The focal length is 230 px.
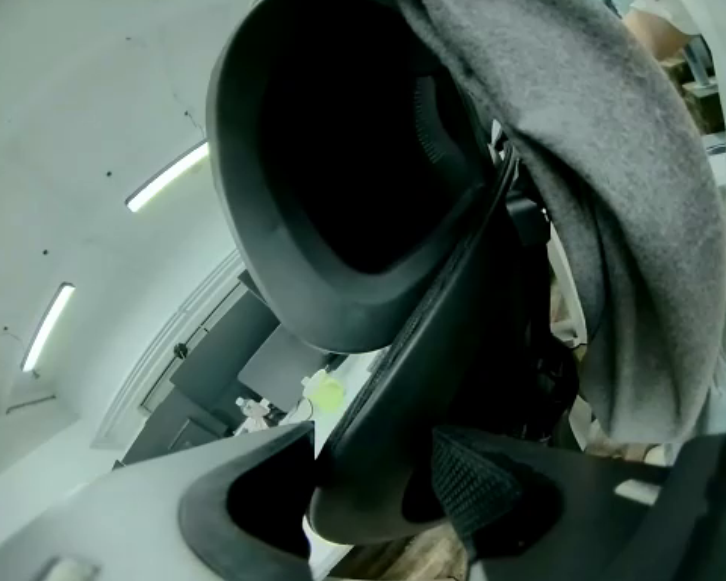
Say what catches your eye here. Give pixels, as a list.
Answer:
- armrest (389, 389)
- backrest (338, 161)

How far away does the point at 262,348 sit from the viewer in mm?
741

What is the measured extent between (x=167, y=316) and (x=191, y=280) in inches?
22.51

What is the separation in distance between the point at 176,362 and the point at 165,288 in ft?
3.442

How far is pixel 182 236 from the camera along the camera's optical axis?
8.489ft

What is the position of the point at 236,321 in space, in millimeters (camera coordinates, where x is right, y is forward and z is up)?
(-522, 872, -119)

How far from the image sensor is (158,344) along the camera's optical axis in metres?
2.295

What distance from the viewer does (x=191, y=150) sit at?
5.741ft

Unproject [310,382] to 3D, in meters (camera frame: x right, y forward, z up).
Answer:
(-0.152, 0.613, -0.261)

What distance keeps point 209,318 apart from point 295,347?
2946mm

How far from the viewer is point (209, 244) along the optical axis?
2744 millimetres

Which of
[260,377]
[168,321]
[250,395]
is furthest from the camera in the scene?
[168,321]

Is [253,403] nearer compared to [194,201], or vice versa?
[253,403]

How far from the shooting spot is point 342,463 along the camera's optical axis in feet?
0.241

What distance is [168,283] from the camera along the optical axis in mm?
2487

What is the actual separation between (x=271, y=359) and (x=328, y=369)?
8.10 inches

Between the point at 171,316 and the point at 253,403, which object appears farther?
the point at 171,316

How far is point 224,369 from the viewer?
2.712 ft
